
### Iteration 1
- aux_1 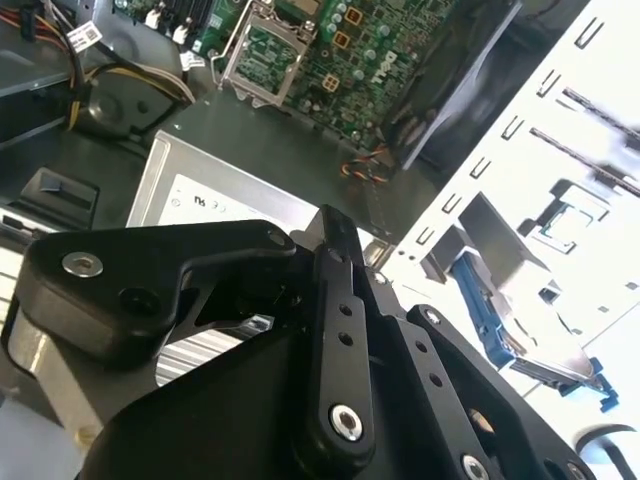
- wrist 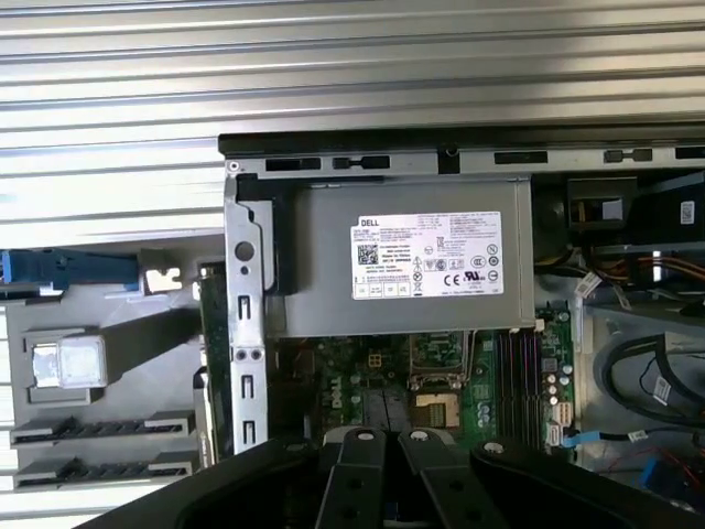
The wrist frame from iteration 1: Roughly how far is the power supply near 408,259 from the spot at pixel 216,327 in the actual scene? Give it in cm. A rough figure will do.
16cm.
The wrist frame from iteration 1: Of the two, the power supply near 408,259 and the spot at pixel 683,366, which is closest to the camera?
The power supply near 408,259.

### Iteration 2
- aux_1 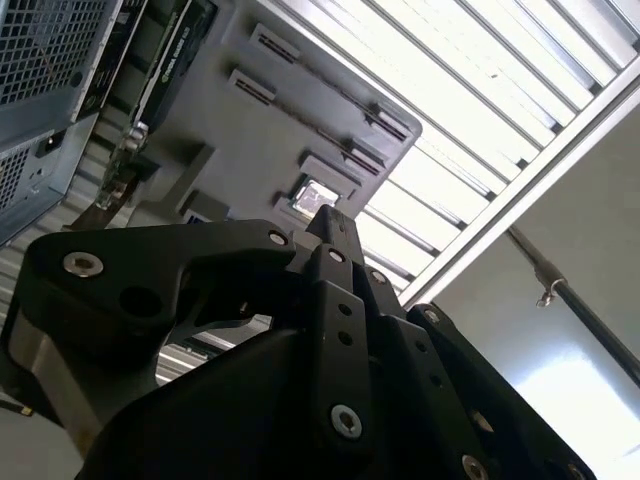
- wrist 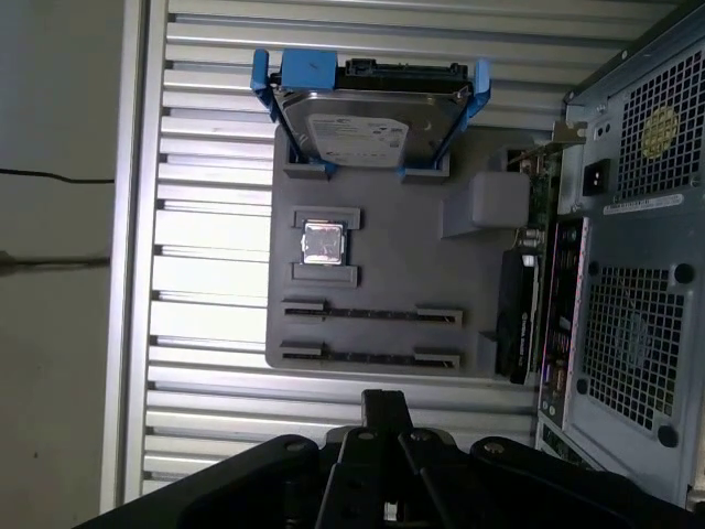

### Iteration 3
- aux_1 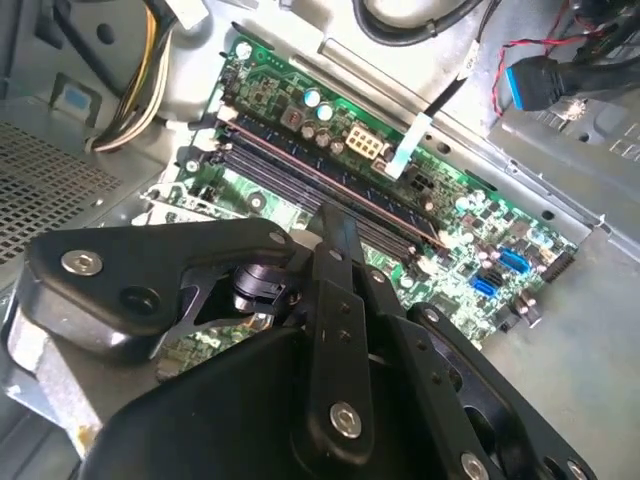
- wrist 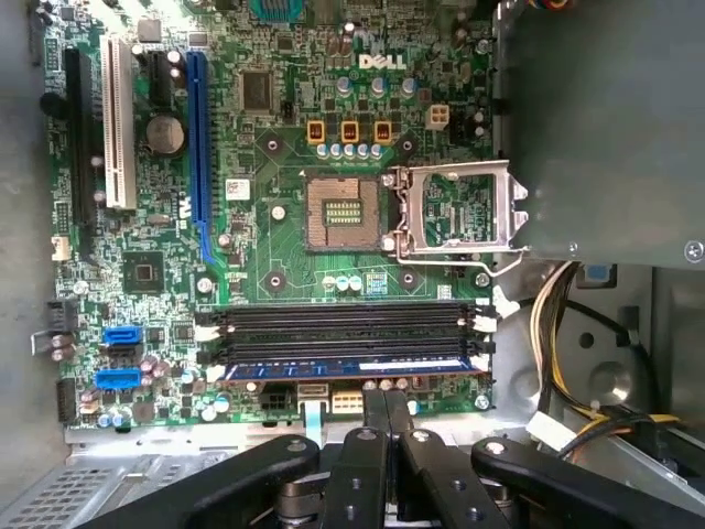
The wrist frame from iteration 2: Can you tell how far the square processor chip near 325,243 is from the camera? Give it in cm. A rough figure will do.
35cm.
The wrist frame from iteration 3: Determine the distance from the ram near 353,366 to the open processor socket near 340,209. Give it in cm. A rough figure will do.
9cm.
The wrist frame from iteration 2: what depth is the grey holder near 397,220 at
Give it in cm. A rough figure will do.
36cm.
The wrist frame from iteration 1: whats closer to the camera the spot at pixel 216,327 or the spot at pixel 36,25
The spot at pixel 216,327.
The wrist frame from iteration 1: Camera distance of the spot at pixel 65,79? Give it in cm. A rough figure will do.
37cm.
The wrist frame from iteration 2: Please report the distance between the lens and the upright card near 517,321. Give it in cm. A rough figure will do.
29cm.
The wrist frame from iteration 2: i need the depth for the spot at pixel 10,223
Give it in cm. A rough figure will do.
121cm.
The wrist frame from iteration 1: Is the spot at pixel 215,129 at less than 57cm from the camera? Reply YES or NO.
YES.
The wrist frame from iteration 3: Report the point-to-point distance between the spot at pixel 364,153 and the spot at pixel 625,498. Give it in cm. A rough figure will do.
19cm.
